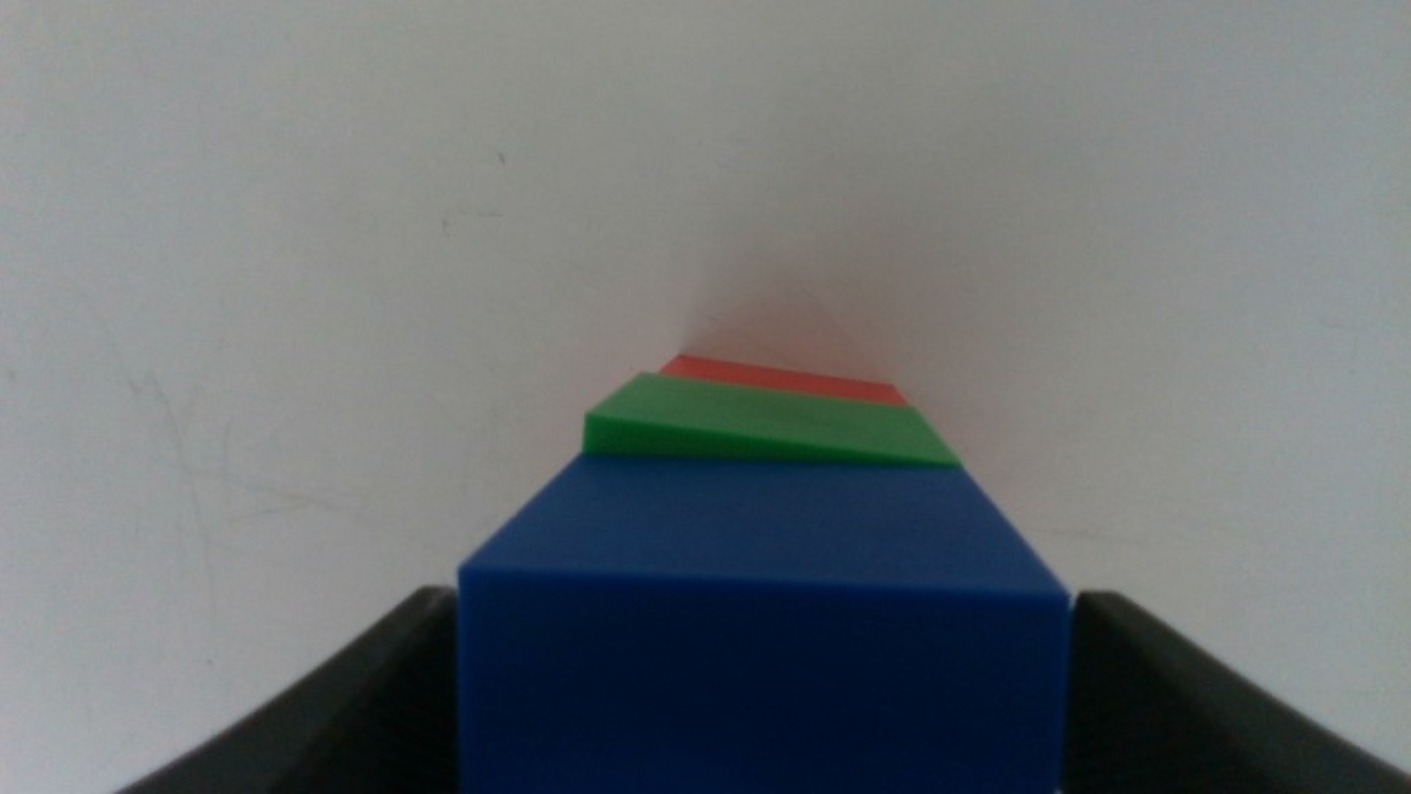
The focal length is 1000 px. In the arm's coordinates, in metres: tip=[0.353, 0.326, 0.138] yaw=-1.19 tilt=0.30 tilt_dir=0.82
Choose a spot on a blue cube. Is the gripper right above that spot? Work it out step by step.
Blue cube: at (759, 640)
Going straight down, the gripper lands at: (761, 660)
Offset right in the picture ≈ 0.001 m
Offset up in the picture ≈ 0.010 m
Picture right, in the arm's axes = (cos(yaw), sin(yaw)) = (cos(-1.19), sin(-1.19)) = (0.372, -0.928)
Picture up, in the arm's axes = (-sin(yaw), cos(yaw)) = (0.928, 0.372)
Move = offset right · picture right + offset up · picture up = 0.001 · (0.372, -0.928) + 0.010 · (0.928, 0.372) = (0.010, 0.003) m
New position = tip + move = (0.353, 0.326) + (0.010, 0.003) = (0.363, 0.329) m
Length of the move = √(0.010² + 0.003²) = 0.010 m
Lined up (within 0.02 m)? 0.010 < 0.02, so yes
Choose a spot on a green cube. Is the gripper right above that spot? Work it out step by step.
Green cube: at (770, 424)
Going straight down, the gripper lands at: (761, 660)
Offset right in the picture ≈ -0.003 m
Offset up in the picture ≈ 0.023 m
Picture right, in the arm's axes = (cos(yaw), sin(yaw)) = (cos(-1.19), sin(-1.19)) = (0.372, -0.928)
Picture up, in the arm's axes = (-sin(yaw), cos(yaw)) = (0.928, 0.372)
Move = offset right · picture right + offset up · picture up = -0.003 · (0.372, -0.928) + 0.023 · (0.928, 0.372) = (0.020, 0.011) m
New position = tip + move = (0.353, 0.326) + (0.020, 0.011) = (0.373, 0.337) m
Length of the move = √(0.020² + 0.011²) = 0.023 m
Lined up (within 0.02 m)? 0.023 ≥ 0.02, so no
